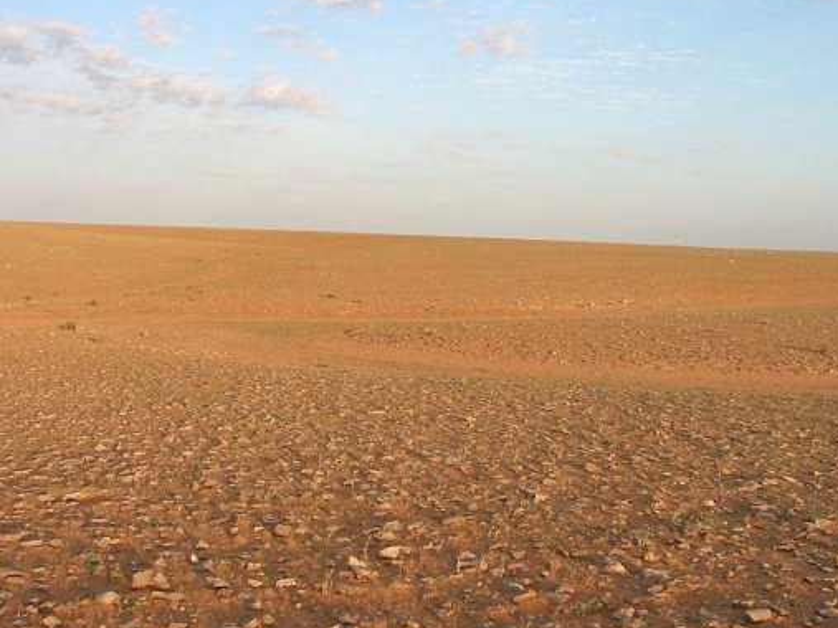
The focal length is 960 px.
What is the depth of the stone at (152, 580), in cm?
627.0
